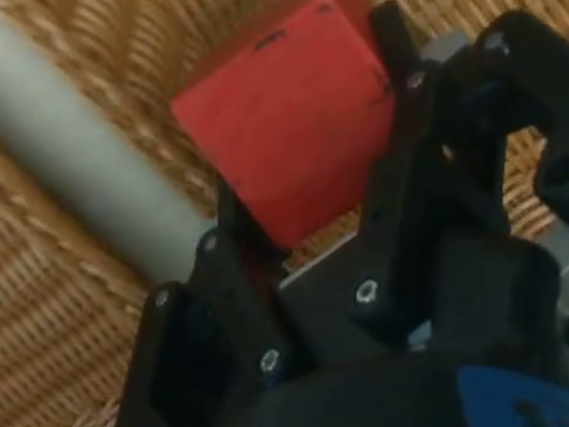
Prompt: How far into the scene is the surface at (59, 254), counting from the camera (centimetres)? Tell me briefly.
Response: It's roughly 31.9 cm from the lens.

Prompt: Which one is more distant from the lens: the surface at (47, 215) or the surface at (33, 260)? Tell me briefly.
Response: The surface at (33, 260).

Prompt: Say the depth of the surface at (213, 24). Give it in centimetres. Tell me briefly.
Response: Around 33.2 cm.

Prompt: How far back from the lens is the surface at (124, 346) (centimetres)? Tell me briefly.
Response: Close to 41.6 cm.

Prompt: Are the camera and the surface at (76, 175) separated by more than 20 cm? Return a boolean.
Response: true

Prompt: Camera-to-surface at (141, 273) range (centimetres)? Tell me briefly.
Response: It's about 41.1 cm away.

Prompt: how far away is the surface at (59, 254) from the surface at (76, 175)
Give it in centimetres. Tell me briefly.
Response: Approximately 6.6 cm.

